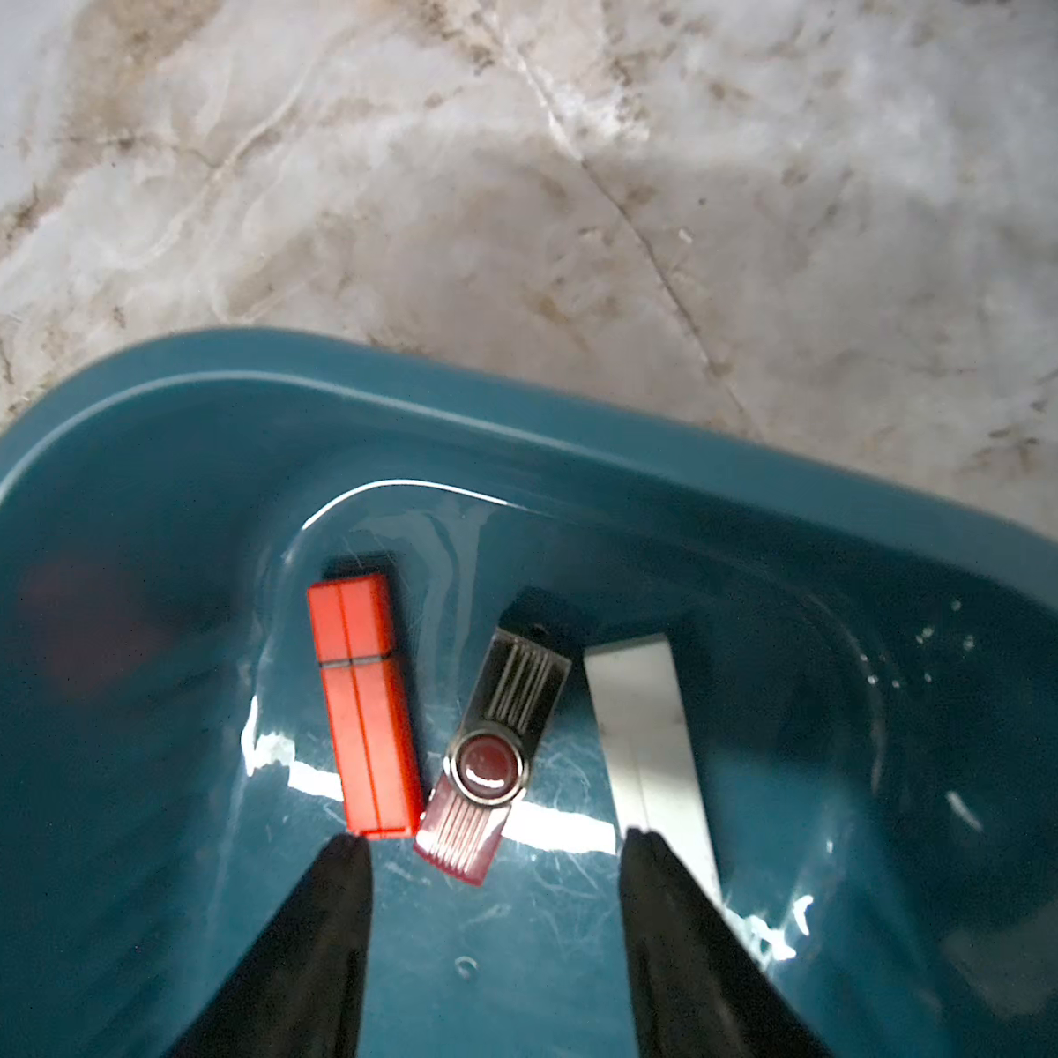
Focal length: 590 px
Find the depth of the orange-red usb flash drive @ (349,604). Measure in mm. 128 millimeters.
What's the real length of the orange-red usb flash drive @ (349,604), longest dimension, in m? 0.054 meters.
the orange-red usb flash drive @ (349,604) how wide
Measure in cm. 1.7 centimeters.
